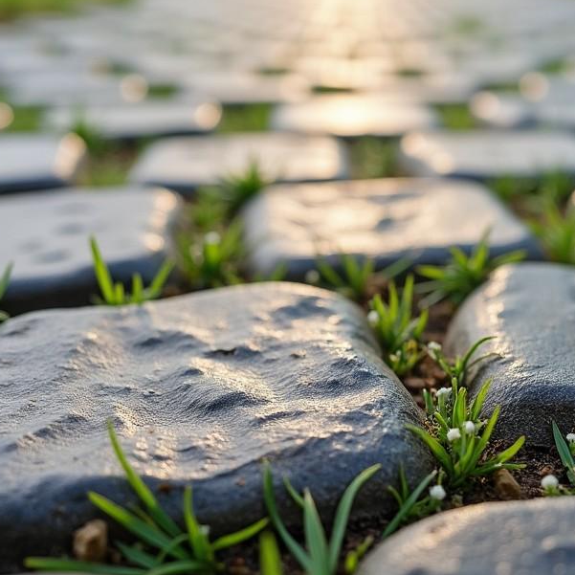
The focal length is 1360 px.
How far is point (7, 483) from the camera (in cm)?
42.9
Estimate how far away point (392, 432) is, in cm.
46.0
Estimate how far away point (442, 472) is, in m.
0.461
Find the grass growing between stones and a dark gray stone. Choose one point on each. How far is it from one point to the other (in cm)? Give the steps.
Grass growing between stones: pixel (150, 537), depth ≈ 42.4 cm
Dark gray stone: pixel (375, 222), depth ≈ 67.0 cm
Difference in the image plane ≈ 12.7 cm
Depth difference = 67.0 − 42.4 = 24.6 cm
Straight-line distance = √(difference in the image plane² + depth difference²) = √(12.7² + 24.6²) = 27.7 cm
